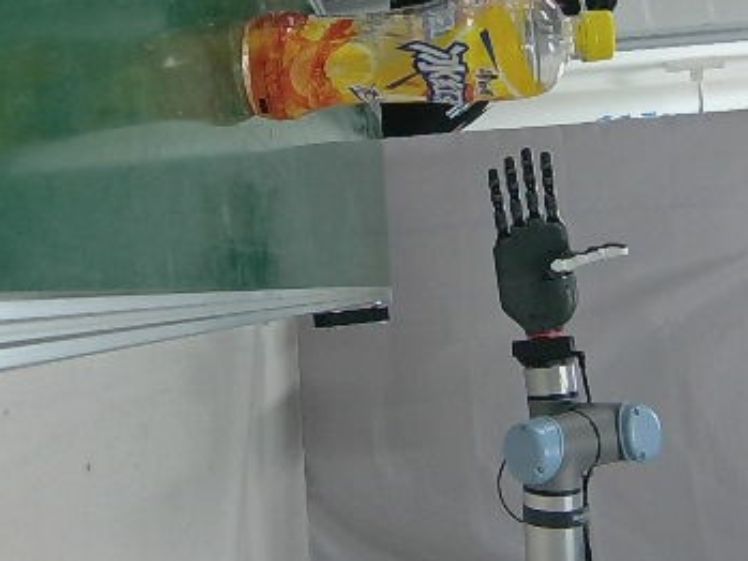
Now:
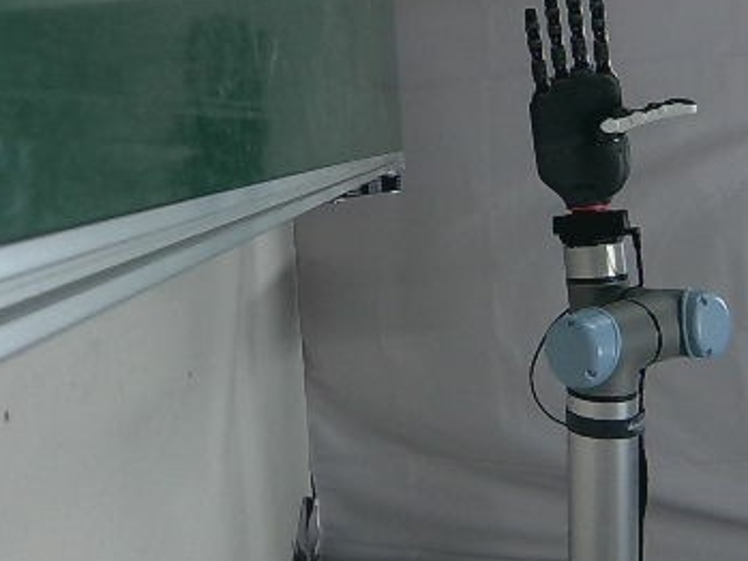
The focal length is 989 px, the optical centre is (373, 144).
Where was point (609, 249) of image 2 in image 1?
[562, 370]
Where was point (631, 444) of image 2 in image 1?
[576, 533]
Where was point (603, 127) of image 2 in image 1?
[552, 266]
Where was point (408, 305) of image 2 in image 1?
[398, 425]
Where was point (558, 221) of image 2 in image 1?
[517, 346]
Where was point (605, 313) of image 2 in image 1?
[552, 421]
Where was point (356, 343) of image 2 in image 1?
[352, 460]
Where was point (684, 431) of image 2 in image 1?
[644, 543]
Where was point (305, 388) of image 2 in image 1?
[306, 502]
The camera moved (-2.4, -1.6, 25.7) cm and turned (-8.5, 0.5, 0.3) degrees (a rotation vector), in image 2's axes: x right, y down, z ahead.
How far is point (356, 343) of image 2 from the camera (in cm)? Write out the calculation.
In image 1: (352, 460)
Lens distortion: small
Without the rotation = (352, 460) rotated by (8.5, -0.5, -0.3) degrees = (345, 305)
Parallax in y = 305 − 343 = -38 px
Pixels from centre = 305 − 144 = 161 px
Depth = (focal length × move down − pixels from centre × move ahead) / parallax = (989 × (-1.6) − 161 × 25.7) / (-38) = (-1582.4 − 4137.7) / (-38) = -5720.1 / (-38) = 150.5 cm
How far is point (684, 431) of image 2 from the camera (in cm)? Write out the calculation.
In image 1: (644, 543)
Lens distortion: small
Without the rotation = (644, 543) rotated by (8.5, -0.5, -0.3) degrees = (624, 379)
Parallax in x = 624 − 684 = -60 px
Pixels from centre = 624 − 373 = 251 px
Depth = (focal length × move right − pixels from centre × move ahead) / parallax = (989 × (-2.4) − 251 × 25.7) / (-60) = (-2373.6 − 6450.7) / (-60) = -8824.3 / (-60) = 147.1 cm
